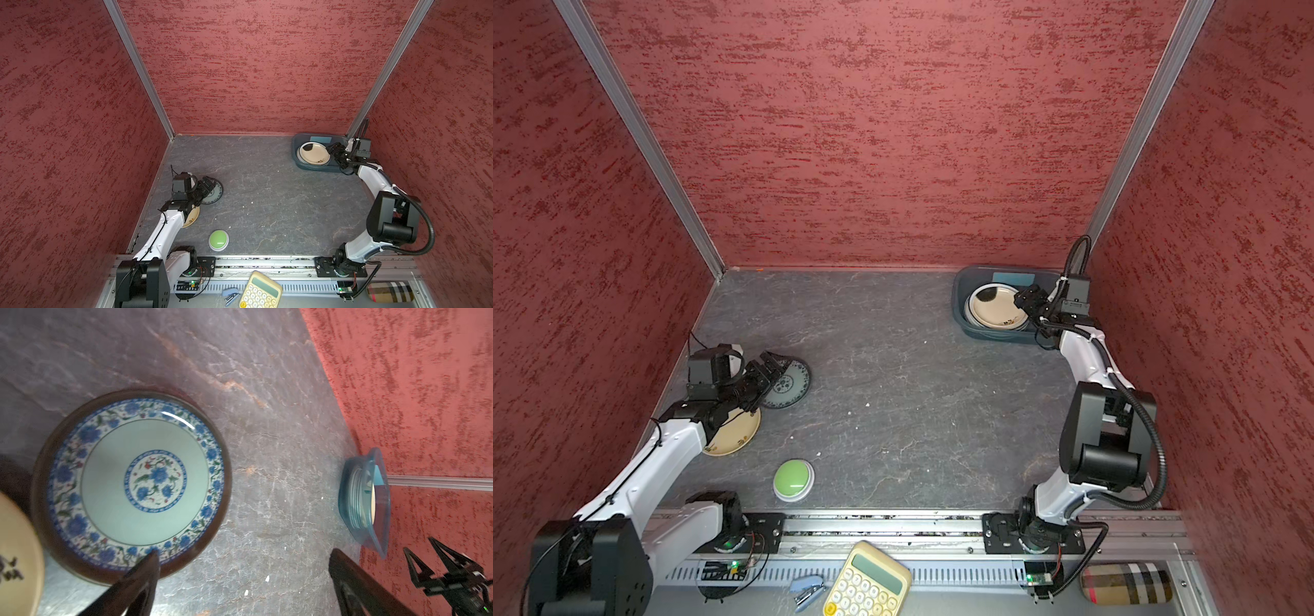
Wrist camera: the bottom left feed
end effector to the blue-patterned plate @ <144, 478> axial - 7 centimeters
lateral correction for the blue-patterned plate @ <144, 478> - 9 centimeters left
